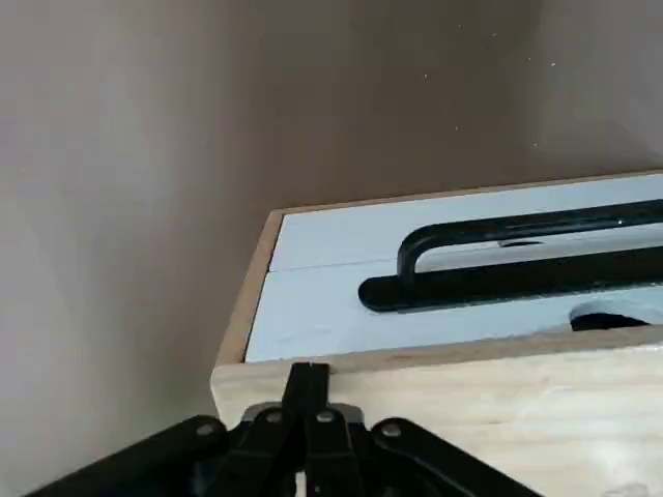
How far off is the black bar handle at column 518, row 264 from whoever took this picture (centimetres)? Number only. 20.1
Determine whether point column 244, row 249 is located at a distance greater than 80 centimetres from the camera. No
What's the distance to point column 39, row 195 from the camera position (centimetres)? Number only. 33.7
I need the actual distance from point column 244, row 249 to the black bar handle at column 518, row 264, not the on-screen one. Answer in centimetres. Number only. 23.5
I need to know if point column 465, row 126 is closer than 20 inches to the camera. Yes
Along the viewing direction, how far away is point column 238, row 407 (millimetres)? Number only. 165
